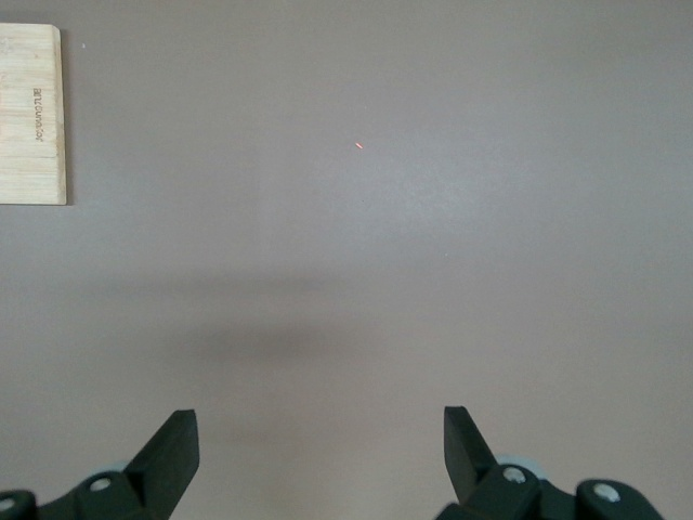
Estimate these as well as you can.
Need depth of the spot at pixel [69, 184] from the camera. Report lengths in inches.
Approximately 23.1 in.
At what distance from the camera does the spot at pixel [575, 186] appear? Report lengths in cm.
Approximately 58.8 cm.
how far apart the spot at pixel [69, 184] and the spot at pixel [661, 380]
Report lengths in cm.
Approximately 90.1 cm.
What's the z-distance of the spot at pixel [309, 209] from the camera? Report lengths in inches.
Approximately 23.2 in.
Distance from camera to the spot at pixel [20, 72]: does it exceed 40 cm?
Yes.
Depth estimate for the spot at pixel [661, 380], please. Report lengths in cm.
Approximately 61.3 cm.
